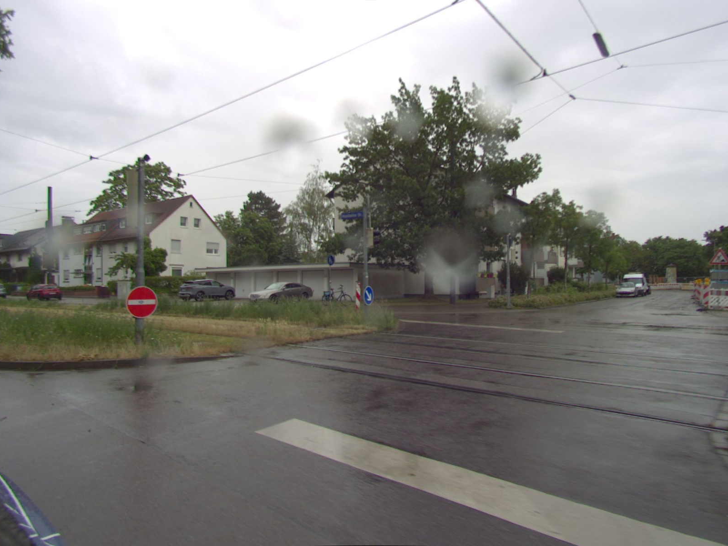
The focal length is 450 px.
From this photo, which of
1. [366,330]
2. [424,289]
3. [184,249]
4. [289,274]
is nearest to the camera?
[366,330]

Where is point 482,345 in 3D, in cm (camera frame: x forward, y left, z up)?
(989, -260, -154)

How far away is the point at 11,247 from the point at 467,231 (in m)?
76.3

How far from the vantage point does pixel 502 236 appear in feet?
85.2

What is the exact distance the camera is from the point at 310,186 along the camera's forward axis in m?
55.7

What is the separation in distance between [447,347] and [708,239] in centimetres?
7276

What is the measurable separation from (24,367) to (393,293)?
2783 cm

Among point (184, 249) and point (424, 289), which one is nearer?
point (424, 289)

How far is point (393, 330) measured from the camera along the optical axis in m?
13.2

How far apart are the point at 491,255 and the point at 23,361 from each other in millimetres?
27523

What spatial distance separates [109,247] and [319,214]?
950 inches

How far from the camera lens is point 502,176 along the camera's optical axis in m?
23.7

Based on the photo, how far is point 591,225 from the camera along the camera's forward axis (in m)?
32.2

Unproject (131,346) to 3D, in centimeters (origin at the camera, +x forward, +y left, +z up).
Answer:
(974, 493, -151)

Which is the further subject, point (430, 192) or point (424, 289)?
point (424, 289)

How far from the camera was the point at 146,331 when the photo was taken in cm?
1390

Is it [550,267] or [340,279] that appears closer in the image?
[340,279]

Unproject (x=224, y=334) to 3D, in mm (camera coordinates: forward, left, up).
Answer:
(12312, 3739, -1618)

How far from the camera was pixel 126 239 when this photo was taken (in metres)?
49.0

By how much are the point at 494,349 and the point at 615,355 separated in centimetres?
224

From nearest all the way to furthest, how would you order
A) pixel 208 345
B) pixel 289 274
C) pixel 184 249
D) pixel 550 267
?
1. pixel 208 345
2. pixel 289 274
3. pixel 184 249
4. pixel 550 267

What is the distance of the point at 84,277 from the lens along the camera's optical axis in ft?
183

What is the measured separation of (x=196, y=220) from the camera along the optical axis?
170 ft
